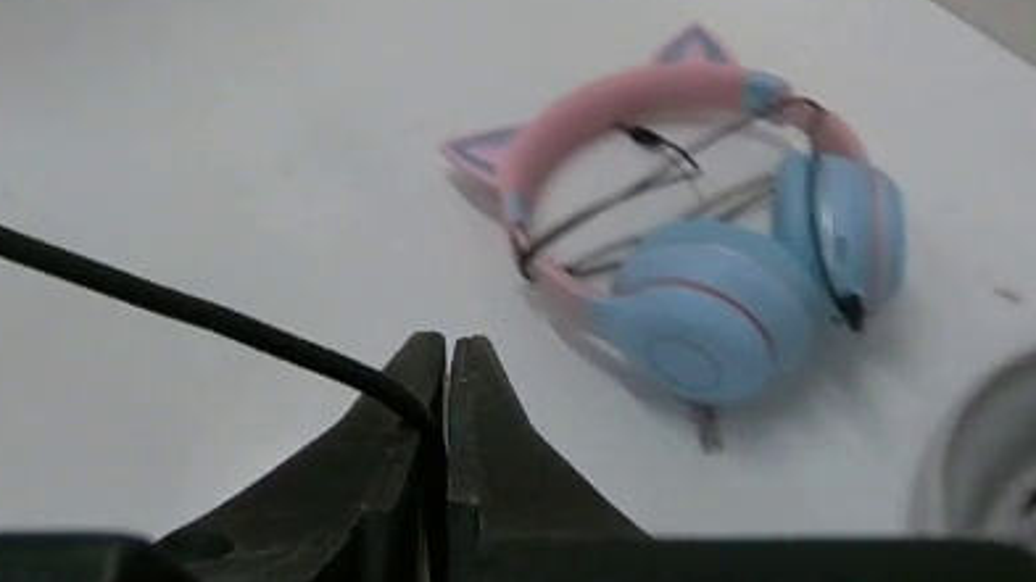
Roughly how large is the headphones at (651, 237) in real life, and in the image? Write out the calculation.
Actual size ~ 17.1 cm
Opposite edges: (550, 305), (836, 116)
Apparent size = sqrt((836 - 550)**2 + (305 - 116)**2) = 343 px
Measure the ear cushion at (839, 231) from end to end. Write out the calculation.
Actual size ~ 5.5 cm
Opposite edges: (774, 227), (903, 236)
Apparent size = sqrt((903 - 774)**2 + (236 - 227)**2) = 129 px
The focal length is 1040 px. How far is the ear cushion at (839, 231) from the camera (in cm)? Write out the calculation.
Depth = focal length * actual size / apparent size = 1040 * 5.5 / 129 = 44.3 cm
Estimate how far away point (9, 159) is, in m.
0.590
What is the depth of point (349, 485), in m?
0.090
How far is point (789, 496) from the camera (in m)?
0.436
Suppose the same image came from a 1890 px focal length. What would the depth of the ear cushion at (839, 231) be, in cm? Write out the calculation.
Depth = focal length * actual size / apparent size = 1890 * 5.5 / 129 = 80.6 cm
